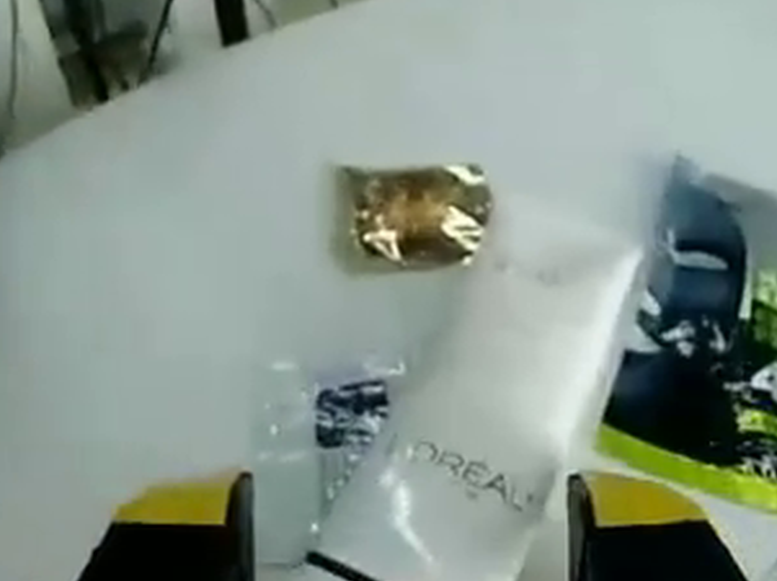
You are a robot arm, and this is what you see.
### Suppose a sheet of paper hides the photo's right half. Would most of the dark-and-green pouch be hidden? Format: JSON
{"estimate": "yes"}

### To place a cup beside the white tube on the side away from the dark-and-green pouch, should it go right or left of the white tube in the image? Format: JSON
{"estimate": "left"}

### Suppose the white tube and the small gold packet seen at (414, 213) were aligned directly in front of the lens, one behind the other. Which would hide the other, the small gold packet seen at (414, 213) or the white tube? Format: JSON
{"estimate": "the white tube"}

### To make 'the white tube is ___ the camera than the dark-and-green pouch' false, which would you put in the blank, farther from or closer to? Format: JSON
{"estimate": "farther from"}

